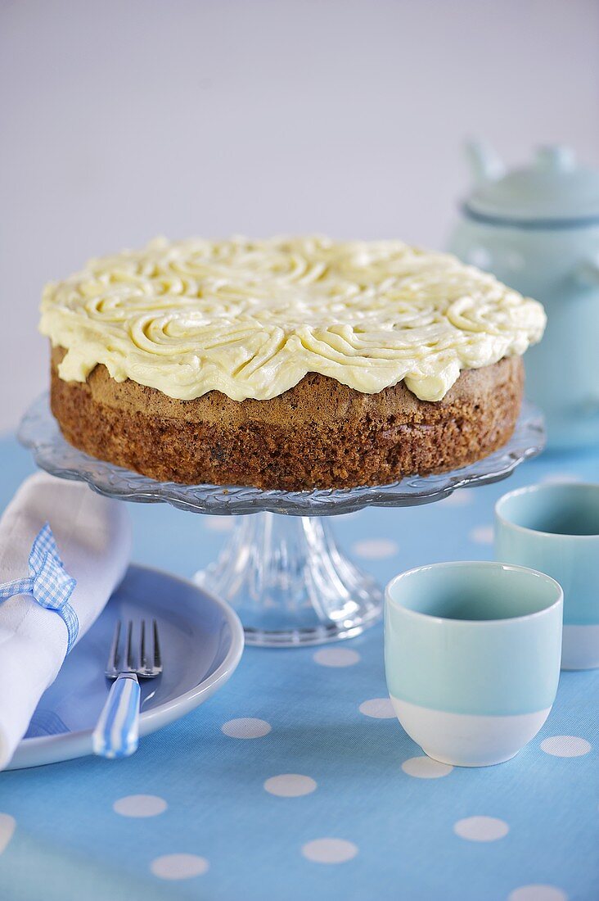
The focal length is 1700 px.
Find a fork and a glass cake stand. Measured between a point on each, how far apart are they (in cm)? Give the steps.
Fork: at (126, 690), depth ≈ 71.9 cm
Glass cake stand: at (285, 545), depth ≈ 92.9 cm
Offset across the image ≈ 8.2 cm
Depth offset = 92.9 - 71.9 = 21.0 cm
Total distance = √(offset across the image² + depth offset²) = √(8.2² + 21.0²) = 22.5 cm
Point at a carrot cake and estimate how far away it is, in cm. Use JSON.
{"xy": [285, 359], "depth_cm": 79.2}
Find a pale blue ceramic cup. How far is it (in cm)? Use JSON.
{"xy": [473, 658], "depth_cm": 70.5}
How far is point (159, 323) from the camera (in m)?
0.835
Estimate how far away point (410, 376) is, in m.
0.796
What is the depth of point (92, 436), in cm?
85.1
